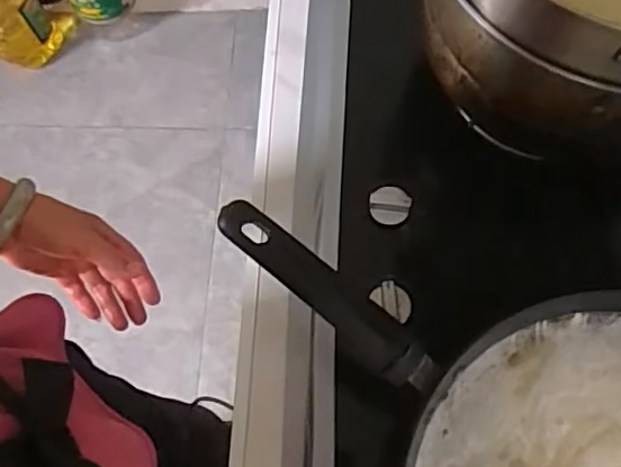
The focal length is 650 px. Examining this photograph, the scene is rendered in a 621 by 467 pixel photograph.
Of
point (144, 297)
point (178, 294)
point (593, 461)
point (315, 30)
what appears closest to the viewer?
point (593, 461)

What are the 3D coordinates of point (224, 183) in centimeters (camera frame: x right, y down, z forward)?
(-19.7, -11.4, 147.8)

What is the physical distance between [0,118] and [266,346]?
1.277m

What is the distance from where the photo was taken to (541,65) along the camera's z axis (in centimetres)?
44.4

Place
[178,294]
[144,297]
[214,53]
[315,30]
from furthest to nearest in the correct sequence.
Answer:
[214,53], [178,294], [315,30], [144,297]

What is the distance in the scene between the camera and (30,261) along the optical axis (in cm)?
55.2

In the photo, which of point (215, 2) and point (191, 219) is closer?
point (191, 219)

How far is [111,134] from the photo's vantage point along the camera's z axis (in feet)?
5.166

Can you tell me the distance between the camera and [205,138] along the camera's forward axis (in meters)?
1.536

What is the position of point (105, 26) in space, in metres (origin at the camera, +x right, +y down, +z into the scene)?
(-0.529, -0.534, 1.645)

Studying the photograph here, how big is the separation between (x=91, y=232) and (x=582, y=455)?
0.413 m

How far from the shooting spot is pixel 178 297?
4.731ft

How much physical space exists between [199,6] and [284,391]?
1320 millimetres

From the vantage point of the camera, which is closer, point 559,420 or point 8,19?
point 559,420

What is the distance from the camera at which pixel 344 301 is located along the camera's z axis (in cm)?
44.4

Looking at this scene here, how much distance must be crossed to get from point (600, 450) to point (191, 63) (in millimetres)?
1395

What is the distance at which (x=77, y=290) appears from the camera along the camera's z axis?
23.89 inches

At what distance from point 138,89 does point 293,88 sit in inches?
39.72

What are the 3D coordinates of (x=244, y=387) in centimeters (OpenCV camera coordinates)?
(-6.2, 14.4, 62.1)

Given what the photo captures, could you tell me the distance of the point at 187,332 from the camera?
1.396m

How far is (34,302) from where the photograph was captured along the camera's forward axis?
50.4 centimetres

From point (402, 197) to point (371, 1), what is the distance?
26.3 centimetres

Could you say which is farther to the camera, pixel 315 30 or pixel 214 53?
pixel 214 53
